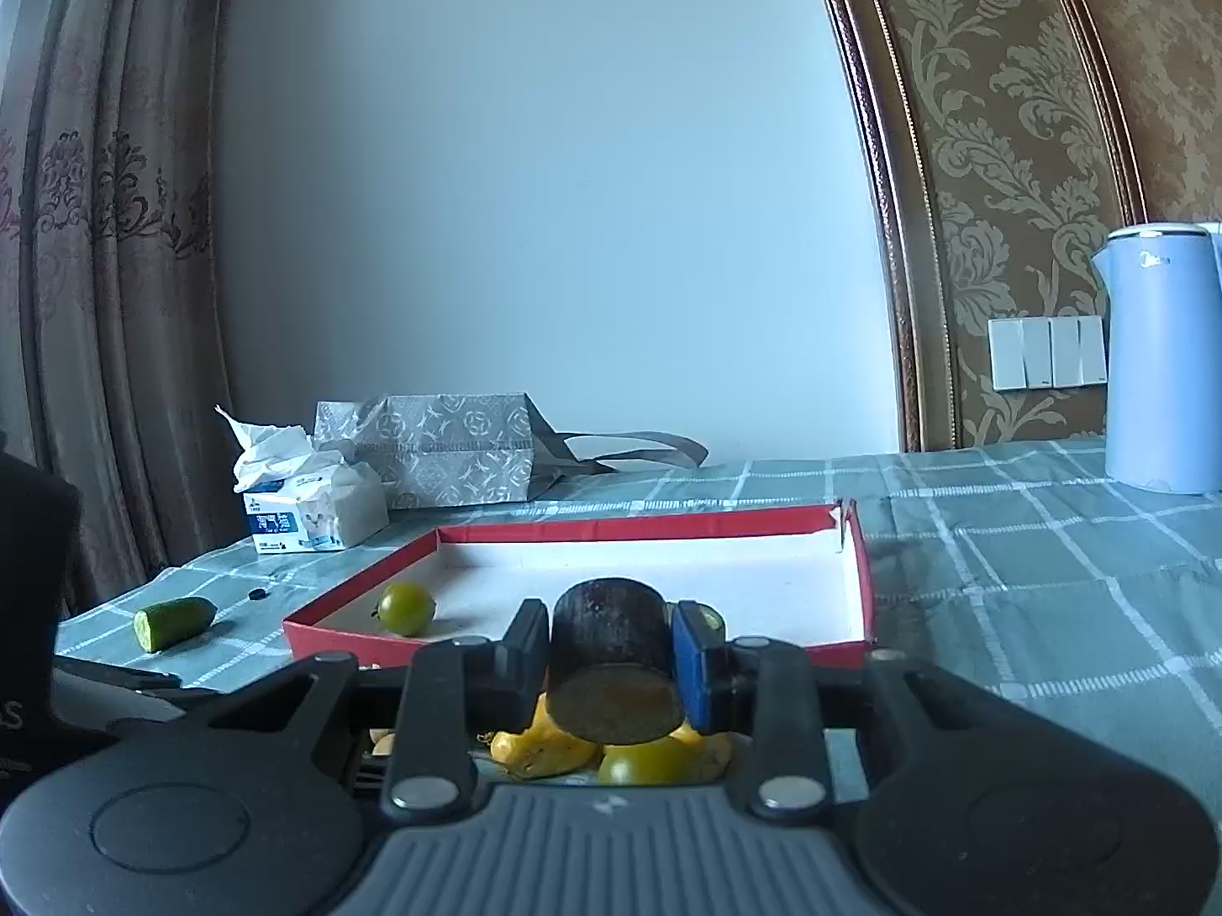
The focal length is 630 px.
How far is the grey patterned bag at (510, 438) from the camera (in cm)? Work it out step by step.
Physical size ~ 11.2 cm
Edges: (509, 394), (512, 500)
Size in pixels = sqrt((512 - 509)**2 + (500 - 394)**2) = 106 px
Depth = focal length * physical size / size in pixels = 630 * 11.2 / 106 = 66.6 cm
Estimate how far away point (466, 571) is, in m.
0.472
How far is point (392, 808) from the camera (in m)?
0.054
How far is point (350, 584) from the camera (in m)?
0.386
